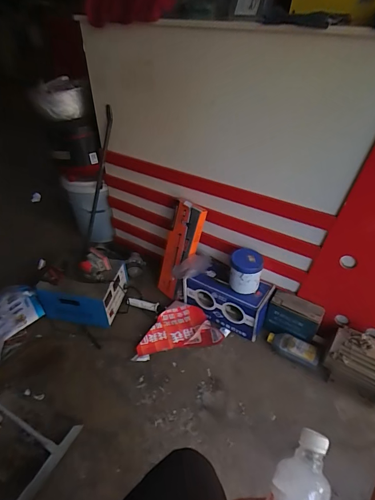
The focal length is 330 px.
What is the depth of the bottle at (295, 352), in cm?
124.1
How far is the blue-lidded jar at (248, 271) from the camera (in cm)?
126.3
